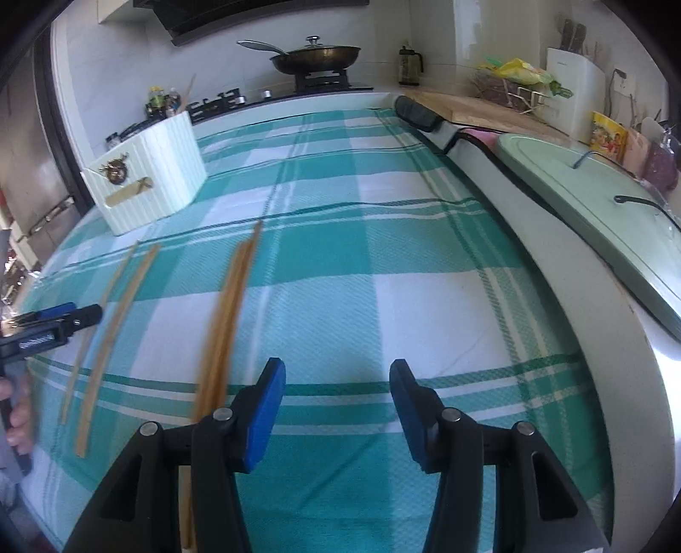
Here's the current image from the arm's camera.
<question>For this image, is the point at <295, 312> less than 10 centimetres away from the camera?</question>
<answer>no</answer>
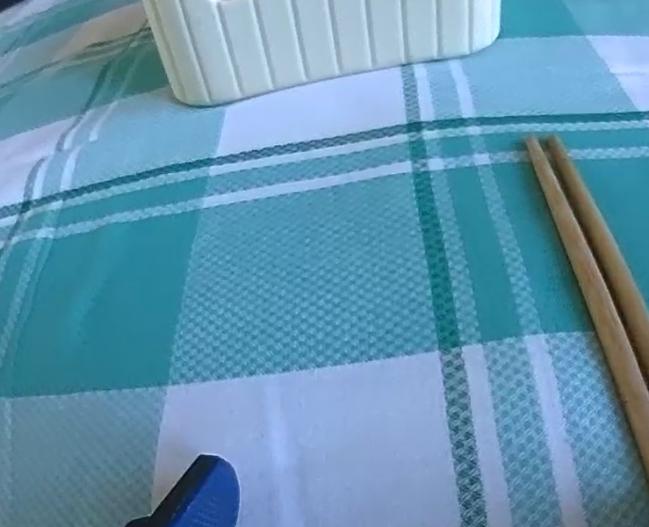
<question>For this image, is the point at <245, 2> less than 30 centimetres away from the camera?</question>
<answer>yes</answer>
